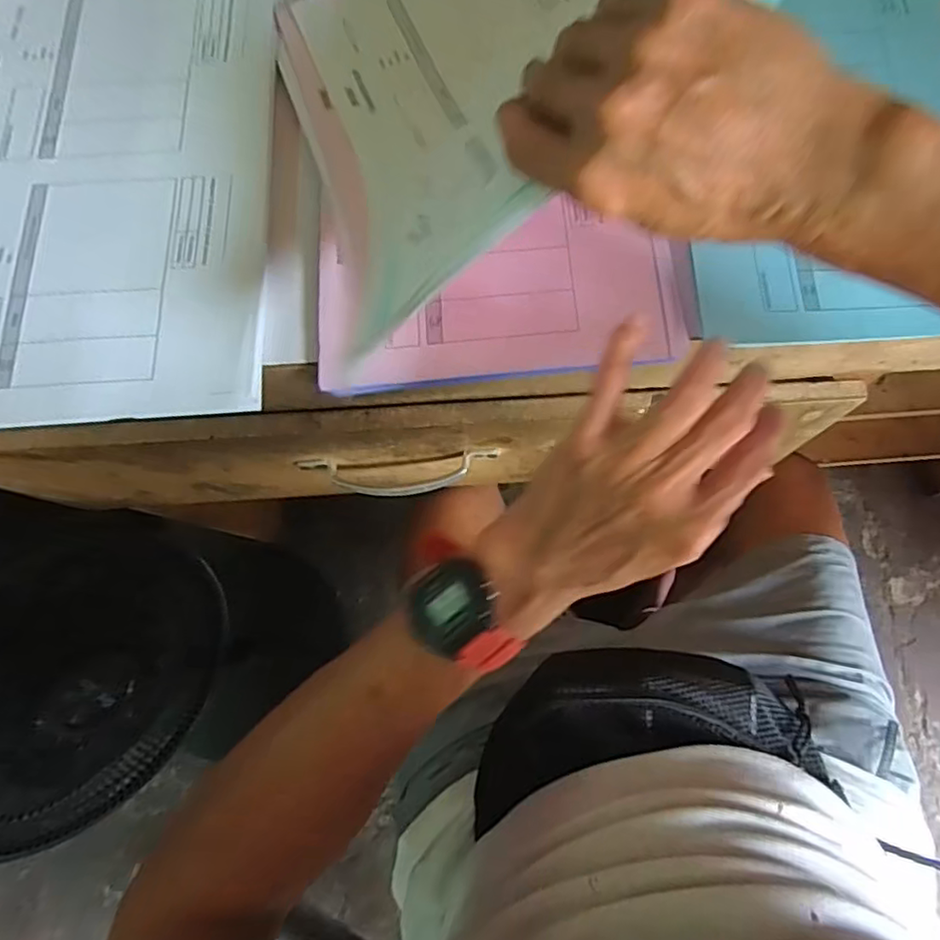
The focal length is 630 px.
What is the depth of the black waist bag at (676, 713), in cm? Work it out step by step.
Opposite edges: (473, 827), (841, 787)
True span ~ 26.0 cm
Apparent span = sqrt((841 - 473)**2 + (827 - 787)**2) = 370 px
Depth = focal length * true span / apparent span = 630 * 26.0 / 370 = 44.3 cm
